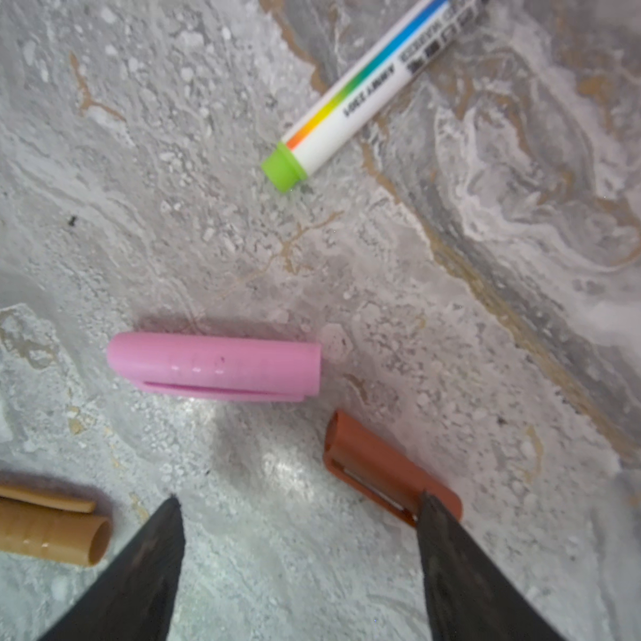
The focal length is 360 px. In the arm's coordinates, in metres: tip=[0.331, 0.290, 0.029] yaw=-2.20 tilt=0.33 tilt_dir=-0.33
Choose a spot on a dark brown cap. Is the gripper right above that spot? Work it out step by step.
Dark brown cap: pixel (380, 471)
Going straight down, the gripper lands at: (298, 481)
Gap right in the picture ≈ 0.023 m
Gap up in the picture ≈ 0.009 m
Picture right, in the arm's axes = (cos(yaw), sin(yaw)) = (cos(-2.20), sin(-2.20)) = (-0.589, -0.808)
Picture up, in the arm's axes = (-sin(yaw), cos(yaw)) = (0.808, -0.589)
Move = gap right · picture right + gap up · picture up = 0.023 · (-0.589, -0.808) + 0.009 · (0.808, -0.589) = (-0.006, -0.024) m
Target = tip + move = (0.331, 0.290) + (-0.006, -0.024) = (0.325, 0.266) m
Distance to move = √((-0.006)² + (-0.024)²) = 0.025 m
Lined up (within 0.02 m)? 0.025 ≥ 0.02, so no
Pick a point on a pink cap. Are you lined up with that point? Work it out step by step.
Pink cap: pixel (220, 367)
Going straight down, the gripper lands at: (298, 481)
Gap right in the picture ≈ -0.020 m
Gap up in the picture ≈ 0.036 m
Picture right, in the arm's axes = (cos(yaw), sin(yaw)) = (cos(-2.20), sin(-2.20)) = (-0.589, -0.808)
Picture up, in the arm's axes = (-sin(yaw), cos(yaw)) = (0.808, -0.589)
Move = gap right · picture right + gap up · picture up = -0.020 · (-0.589, -0.808) + 0.036 · (0.808, -0.589) = (0.041, -0.005) m
Target = tip + move = (0.331, 0.290) + (0.041, -0.005) = (0.372, 0.285) m
Distance to move = √(0.041² + (-0.005)²) = 0.041 m
Lined up (within 0.02 m)? 0.041 ≥ 0.02, so no
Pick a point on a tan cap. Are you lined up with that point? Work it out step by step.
Tan cap: pixel (20, 527)
Going straight down, the gripper lands at: (298, 481)
Gap right in the picture ≈ -0.087 m
Gap up in the picture ≈ -0.015 m
Picture right, in the arm's axes = (cos(yaw), sin(yaw)) = (cos(-2.20), sin(-2.20)) = (-0.589, -0.808)
Picture up, in the arm's axes = (-sin(yaw), cos(yaw)) = (0.808, -0.589)
Move = gap right · picture right + gap up · picture up = -0.087 · (-0.589, -0.808) + (-0.015) · (0.808, -0.589) = (0.039, 0.079) m
Target = tip + move = (0.331, 0.290) + (0.039, 0.079) = (0.370, 0.369) m
Distance to move = √(0.039² + 0.079²) = 0.088 m
Lined up (within 0.02 m)? 0.088 ≥ 0.02, so no
